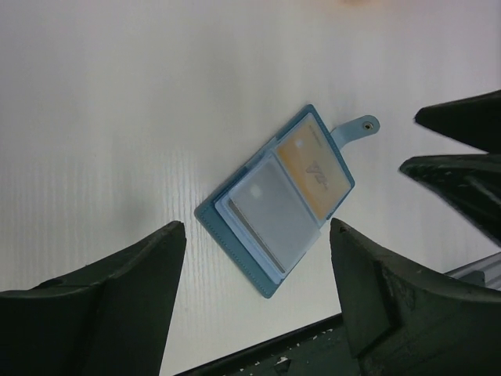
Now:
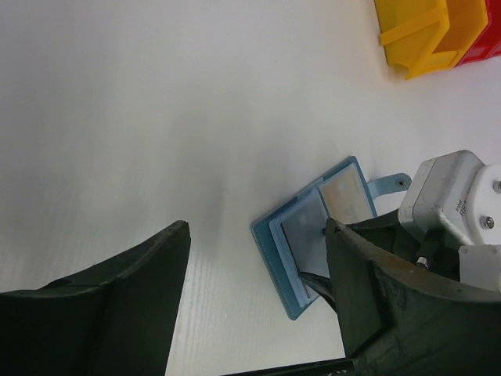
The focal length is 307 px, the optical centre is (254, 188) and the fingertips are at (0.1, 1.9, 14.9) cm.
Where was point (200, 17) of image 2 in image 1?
out of view
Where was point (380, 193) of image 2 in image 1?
[347, 140]
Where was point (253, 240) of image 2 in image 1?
[200, 226]
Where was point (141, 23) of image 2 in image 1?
out of view
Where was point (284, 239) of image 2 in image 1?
[237, 217]
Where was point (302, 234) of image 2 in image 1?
[259, 207]
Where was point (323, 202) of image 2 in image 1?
[280, 165]
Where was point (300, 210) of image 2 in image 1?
[250, 181]
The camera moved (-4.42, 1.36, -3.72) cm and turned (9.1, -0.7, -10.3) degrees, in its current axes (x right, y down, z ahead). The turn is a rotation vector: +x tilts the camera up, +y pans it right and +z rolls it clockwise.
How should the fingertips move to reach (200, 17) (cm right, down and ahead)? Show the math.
Same point in image 1: out of view, so can't triangulate
Depth: about 24.6 cm
Right of the camera: about -4.4 cm
Down from the camera: about -13.9 cm
Offset = (right, down, depth) - fingertips = (-4.4, -13.9, 24.6) - (0.1, 1.9, 14.9) = (-4.5, -15.8, 9.7) cm
Between the fingers? no
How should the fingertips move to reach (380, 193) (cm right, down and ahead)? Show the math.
Same point in image 1: (347, 140)
Lens distortion: small
With the camera's turn undone = (347, 140) rotated by (-9.1, 0.7, 10.3) degrees = (353, 206)
Shift in x = 353 - 380 = -27 px
Pixels from centre = 353 - 254 = 99 px
Depth = (focal length * move right - pixels from centre * move ahead) / shift = (307 * (-4.42) - 99 * (-3.72)) / (-27) = (-1356.94 - (-368.28)) / (-27) = -988.66 / (-27) = 36.6 cm
Right of the camera: about 15.2 cm
Down from the camera: about 0.5 cm
Offset = (right, down, depth) - fingertips = (15.2, 0.5, 36.6) - (0.1, 1.9, 14.9) = (15.1, -1.4, 21.7) cm
Between the fingers? no
